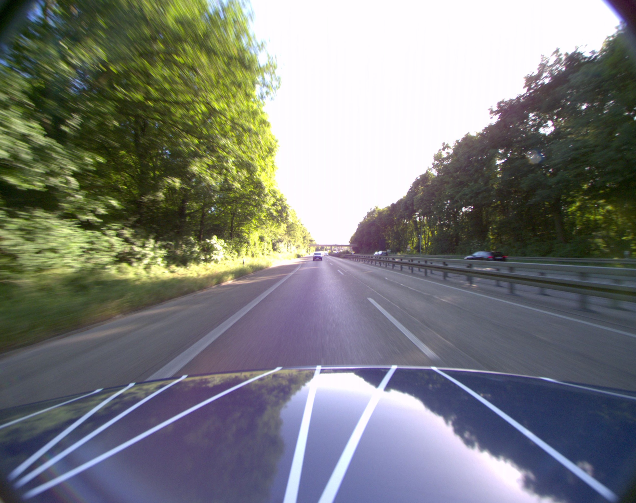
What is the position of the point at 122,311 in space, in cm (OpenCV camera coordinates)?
(-527, 154, 599)

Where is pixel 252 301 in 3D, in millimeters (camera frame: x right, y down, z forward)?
(-2347, 1671, 7826)

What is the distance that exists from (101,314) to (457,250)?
45.7 metres

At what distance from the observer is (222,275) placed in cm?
1317

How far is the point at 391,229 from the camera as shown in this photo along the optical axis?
257 ft

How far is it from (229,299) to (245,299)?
0.63 metres

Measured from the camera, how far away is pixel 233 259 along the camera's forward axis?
79.3 feet

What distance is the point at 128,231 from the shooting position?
12037 mm

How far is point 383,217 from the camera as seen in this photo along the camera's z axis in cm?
7340

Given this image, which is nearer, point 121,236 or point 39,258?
point 39,258

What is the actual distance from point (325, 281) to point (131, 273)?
9292 mm

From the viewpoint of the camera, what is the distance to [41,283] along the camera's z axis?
7.08m

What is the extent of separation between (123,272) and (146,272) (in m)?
1.21

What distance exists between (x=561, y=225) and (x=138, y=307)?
35271mm

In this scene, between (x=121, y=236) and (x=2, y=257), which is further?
(x=121, y=236)

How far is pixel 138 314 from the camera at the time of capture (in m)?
6.31

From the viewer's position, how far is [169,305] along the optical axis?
7725 mm

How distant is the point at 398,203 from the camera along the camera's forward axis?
67816 mm

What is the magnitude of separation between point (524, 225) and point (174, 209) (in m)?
38.0

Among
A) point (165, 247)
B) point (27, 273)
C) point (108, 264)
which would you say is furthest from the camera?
point (165, 247)

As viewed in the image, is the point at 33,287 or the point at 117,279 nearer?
the point at 33,287

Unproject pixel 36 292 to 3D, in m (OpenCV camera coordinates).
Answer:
(-8.40, 1.15, 6.64)

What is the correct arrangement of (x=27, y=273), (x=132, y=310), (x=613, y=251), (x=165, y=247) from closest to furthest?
1. (x=132, y=310)
2. (x=27, y=273)
3. (x=165, y=247)
4. (x=613, y=251)
